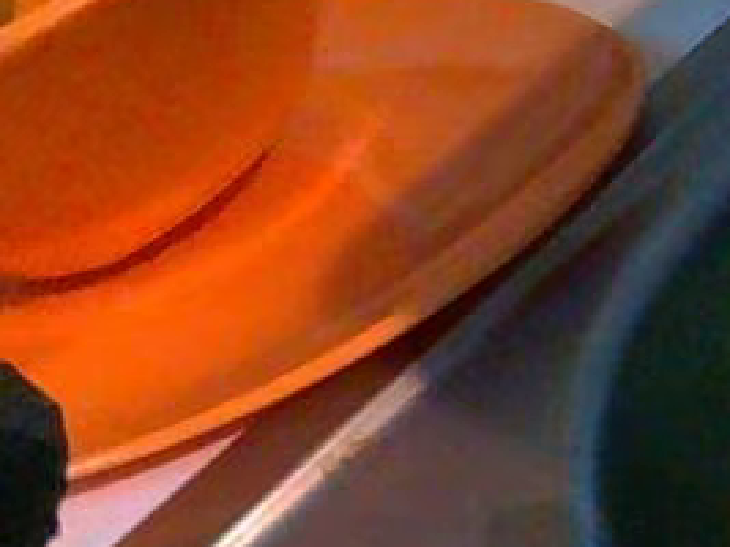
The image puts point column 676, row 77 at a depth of 24.7 centimetres.
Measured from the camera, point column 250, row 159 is 25.4 centimetres away.
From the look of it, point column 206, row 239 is 25.5 centimetres from the camera.
